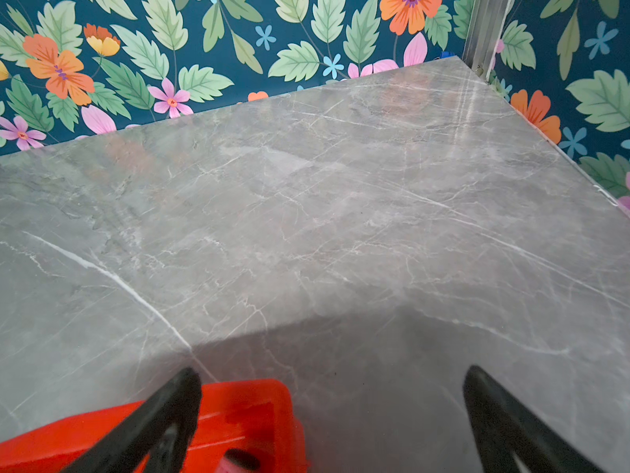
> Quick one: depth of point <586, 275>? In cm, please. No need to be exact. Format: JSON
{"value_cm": 16}
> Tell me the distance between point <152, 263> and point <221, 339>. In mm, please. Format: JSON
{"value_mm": 103}
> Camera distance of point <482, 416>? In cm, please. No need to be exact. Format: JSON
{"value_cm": 8}
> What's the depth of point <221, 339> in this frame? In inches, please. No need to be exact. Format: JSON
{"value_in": 7}
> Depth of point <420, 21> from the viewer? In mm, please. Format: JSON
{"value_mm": 342}
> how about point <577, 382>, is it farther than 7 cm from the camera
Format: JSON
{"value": true}
